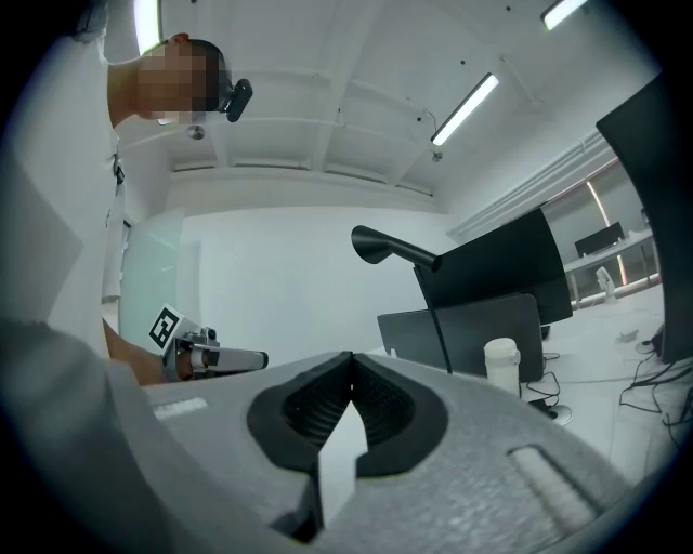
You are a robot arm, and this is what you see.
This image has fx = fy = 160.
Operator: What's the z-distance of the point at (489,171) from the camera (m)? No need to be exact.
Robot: 2.1
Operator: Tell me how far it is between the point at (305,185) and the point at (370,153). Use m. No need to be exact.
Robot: 1.2
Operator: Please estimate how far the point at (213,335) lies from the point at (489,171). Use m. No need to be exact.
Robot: 3.8
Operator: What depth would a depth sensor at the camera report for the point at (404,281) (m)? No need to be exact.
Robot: 2.1
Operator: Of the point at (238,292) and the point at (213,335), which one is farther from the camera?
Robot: point at (238,292)
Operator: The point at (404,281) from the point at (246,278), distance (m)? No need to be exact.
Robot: 1.9
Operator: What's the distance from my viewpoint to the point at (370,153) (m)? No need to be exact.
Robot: 2.4
